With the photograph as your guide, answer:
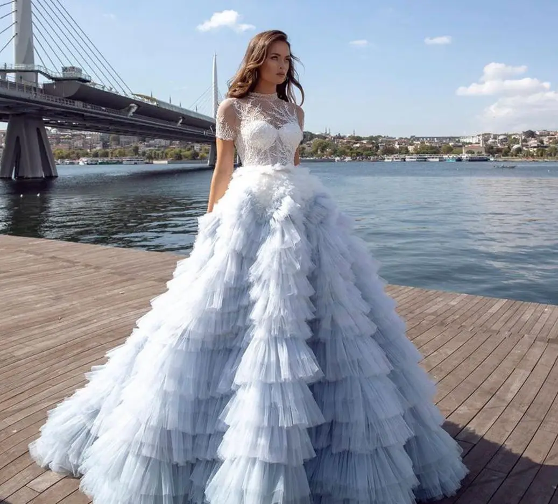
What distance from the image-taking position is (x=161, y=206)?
32469mm

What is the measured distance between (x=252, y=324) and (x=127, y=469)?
826 mm

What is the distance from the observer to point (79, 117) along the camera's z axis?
176 feet

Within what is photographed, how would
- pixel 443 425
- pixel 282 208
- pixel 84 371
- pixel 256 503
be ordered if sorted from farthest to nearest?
1. pixel 84 371
2. pixel 443 425
3. pixel 282 208
4. pixel 256 503

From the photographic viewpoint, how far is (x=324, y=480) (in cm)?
235

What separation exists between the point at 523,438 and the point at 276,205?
85.7 inches

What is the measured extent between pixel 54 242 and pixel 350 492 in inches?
386

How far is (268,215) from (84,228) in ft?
72.2

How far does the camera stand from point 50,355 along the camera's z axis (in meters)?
4.77

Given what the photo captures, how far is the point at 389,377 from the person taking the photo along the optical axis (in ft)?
8.52

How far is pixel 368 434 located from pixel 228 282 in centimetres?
88

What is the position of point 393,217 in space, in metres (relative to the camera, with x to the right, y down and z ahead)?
(5.54, -1.69, 26.86)

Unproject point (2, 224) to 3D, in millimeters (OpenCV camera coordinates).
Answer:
(-11967, -1187, 24062)

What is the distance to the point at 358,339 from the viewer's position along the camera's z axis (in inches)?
95.1

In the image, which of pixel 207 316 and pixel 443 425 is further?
pixel 443 425

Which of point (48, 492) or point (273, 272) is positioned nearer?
point (273, 272)

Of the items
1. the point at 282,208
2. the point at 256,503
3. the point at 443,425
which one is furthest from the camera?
the point at 443,425

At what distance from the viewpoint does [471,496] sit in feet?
9.16

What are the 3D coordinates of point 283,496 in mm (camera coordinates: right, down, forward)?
(17, 962, 2189)

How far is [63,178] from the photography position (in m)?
64.5

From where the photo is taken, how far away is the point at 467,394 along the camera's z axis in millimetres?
4031

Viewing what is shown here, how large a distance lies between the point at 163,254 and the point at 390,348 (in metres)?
7.39

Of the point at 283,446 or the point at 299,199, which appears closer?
the point at 283,446
